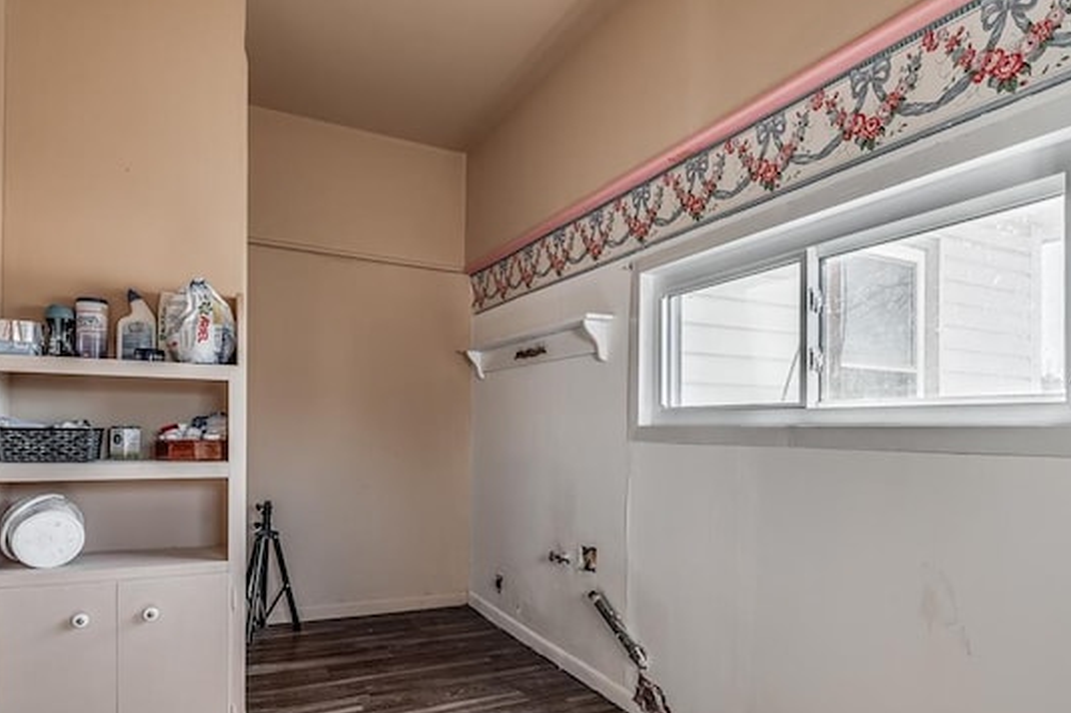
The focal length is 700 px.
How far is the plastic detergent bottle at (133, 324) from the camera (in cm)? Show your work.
Endpoints: (131, 288), (131, 359)
Physical size ≈ 22.1 cm
Size in the image = 359 − 288 = 71 px
Depth = focal length × physical size / size in the image = 700 × 22.1 / 71 = 217.9 cm
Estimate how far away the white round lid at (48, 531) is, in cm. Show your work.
Endpoints: (1, 532), (86, 532)
Physical size ≈ 24.2 cm
Size in the image = 86 − 1 = 85 px
Depth = focal length × physical size / size in the image = 700 × 24.2 / 85 = 199.3 cm
